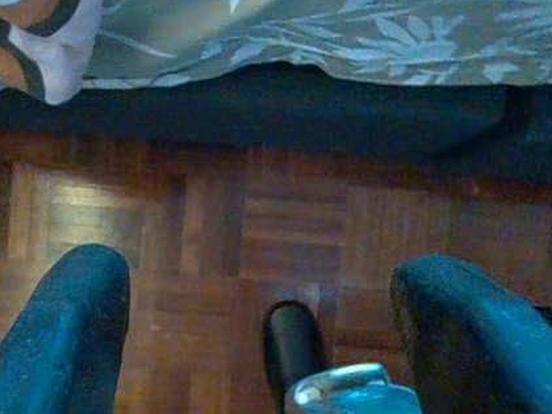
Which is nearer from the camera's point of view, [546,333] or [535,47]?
[546,333]

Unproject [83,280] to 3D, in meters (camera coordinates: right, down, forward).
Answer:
(-0.030, 0.011, 0.079)

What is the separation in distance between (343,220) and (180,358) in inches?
10.61

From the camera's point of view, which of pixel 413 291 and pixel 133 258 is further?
pixel 133 258

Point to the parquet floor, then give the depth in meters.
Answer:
[195, 249], 0.662 meters

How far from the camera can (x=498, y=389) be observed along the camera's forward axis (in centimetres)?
6.7

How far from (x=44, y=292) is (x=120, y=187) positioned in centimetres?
60.9

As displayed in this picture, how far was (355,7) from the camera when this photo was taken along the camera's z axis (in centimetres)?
30.0

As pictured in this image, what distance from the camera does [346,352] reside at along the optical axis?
2.185 feet

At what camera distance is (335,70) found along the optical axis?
38.8 cm

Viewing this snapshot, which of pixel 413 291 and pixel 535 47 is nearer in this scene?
pixel 413 291

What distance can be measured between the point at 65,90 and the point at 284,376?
0.430 meters

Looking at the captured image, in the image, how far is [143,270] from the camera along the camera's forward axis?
0.657 metres

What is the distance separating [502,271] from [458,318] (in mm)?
663

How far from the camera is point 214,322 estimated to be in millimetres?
658

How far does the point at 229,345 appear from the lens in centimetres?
65.7

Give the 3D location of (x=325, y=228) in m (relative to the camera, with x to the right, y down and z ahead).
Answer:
(0.059, 0.027, 0.674)

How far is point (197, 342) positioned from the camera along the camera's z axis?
25.79 inches
